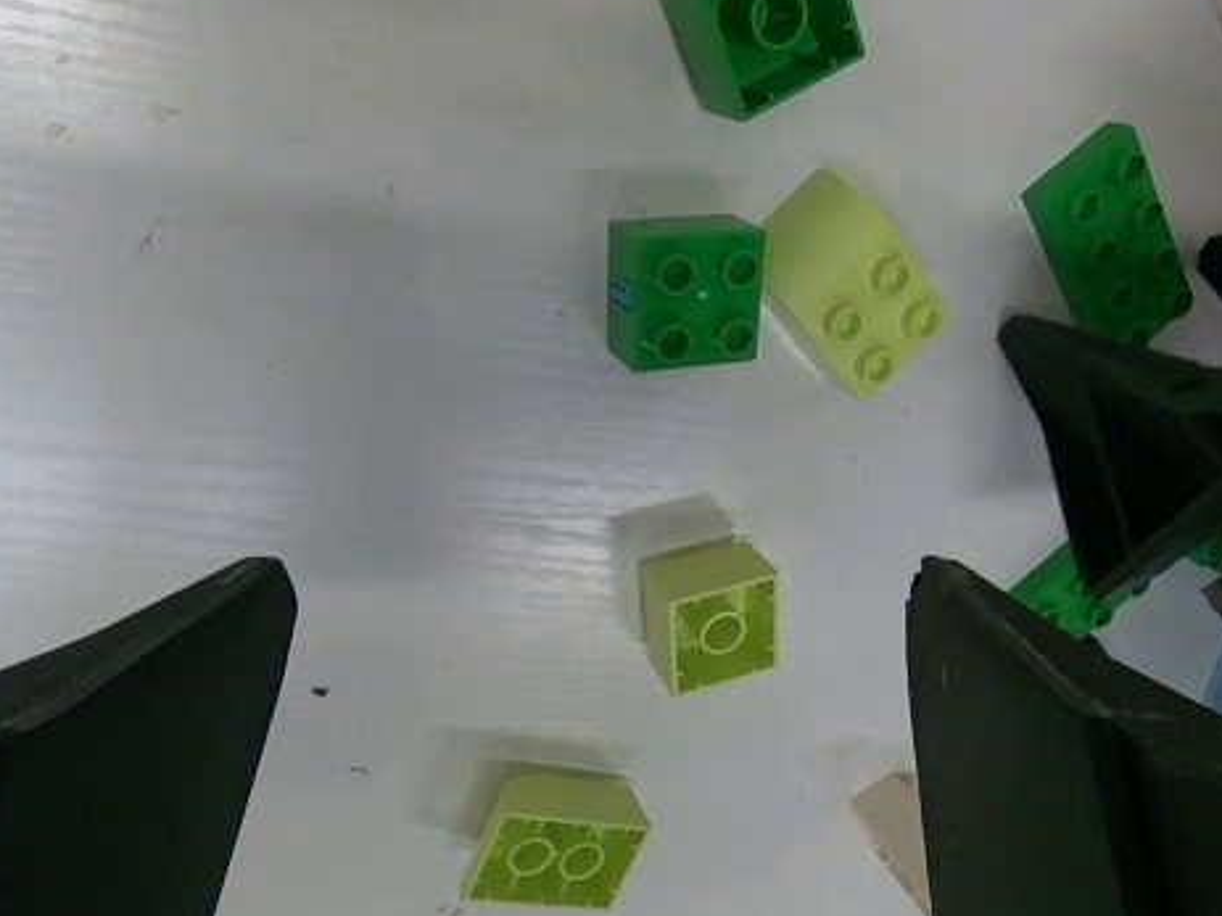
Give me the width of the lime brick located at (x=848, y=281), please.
Approx. 1.3 in.
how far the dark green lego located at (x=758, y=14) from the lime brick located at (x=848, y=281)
Approx. 2.5 in.
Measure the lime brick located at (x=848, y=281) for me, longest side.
Approx. 2.0 in.
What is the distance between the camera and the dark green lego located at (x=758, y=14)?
Approx. 8.8 in.
